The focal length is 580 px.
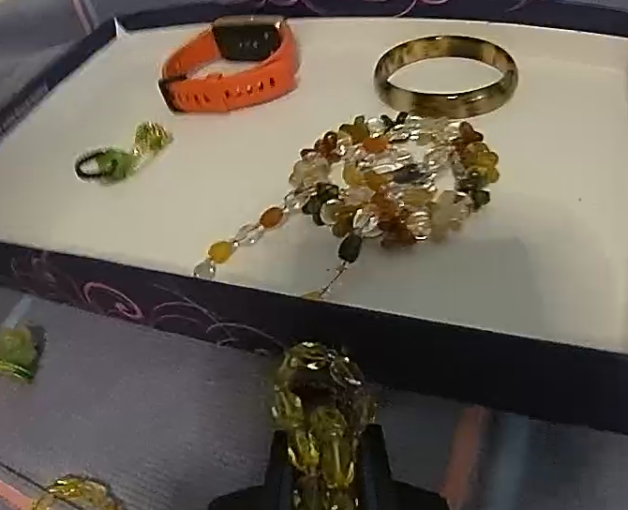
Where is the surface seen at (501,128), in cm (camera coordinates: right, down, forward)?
(7.2, -5.0, 21.1)

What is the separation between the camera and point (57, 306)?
19.2 centimetres

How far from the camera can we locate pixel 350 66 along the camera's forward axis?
26.3cm

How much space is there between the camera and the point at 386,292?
16.5 cm

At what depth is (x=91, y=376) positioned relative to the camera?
0.544 ft

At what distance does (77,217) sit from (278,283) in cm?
10.4

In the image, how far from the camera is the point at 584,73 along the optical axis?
9.02 inches

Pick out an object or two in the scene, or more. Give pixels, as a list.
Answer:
- orange rubber-strapped smartwatch (229,71)
- smooth mottled horn-coloured bangle (445,76)

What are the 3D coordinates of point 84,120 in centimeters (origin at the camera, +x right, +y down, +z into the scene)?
(-12.2, -7.3, 28.4)

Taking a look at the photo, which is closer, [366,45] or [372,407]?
[372,407]

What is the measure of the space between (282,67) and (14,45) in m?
0.348

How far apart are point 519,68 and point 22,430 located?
24.2 centimetres

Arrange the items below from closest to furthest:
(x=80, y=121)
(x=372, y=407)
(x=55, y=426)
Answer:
(x=372, y=407)
(x=55, y=426)
(x=80, y=121)

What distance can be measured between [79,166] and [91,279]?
9.8cm

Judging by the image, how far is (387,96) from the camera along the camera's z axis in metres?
0.231

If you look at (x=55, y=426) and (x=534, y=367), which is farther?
(x=55, y=426)

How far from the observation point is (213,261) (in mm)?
187

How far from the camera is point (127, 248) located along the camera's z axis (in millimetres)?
202
